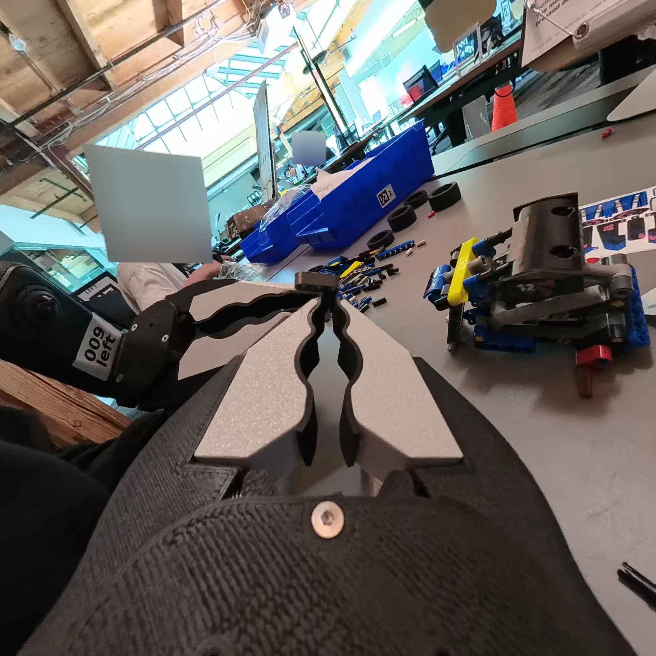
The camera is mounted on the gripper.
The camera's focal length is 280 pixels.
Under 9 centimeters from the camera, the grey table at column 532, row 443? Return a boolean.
False
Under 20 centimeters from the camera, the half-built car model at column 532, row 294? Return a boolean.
True
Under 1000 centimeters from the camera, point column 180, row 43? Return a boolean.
True
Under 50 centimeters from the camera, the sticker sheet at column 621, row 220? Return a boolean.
True
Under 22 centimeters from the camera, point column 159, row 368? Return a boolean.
True
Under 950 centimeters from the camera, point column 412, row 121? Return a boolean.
True
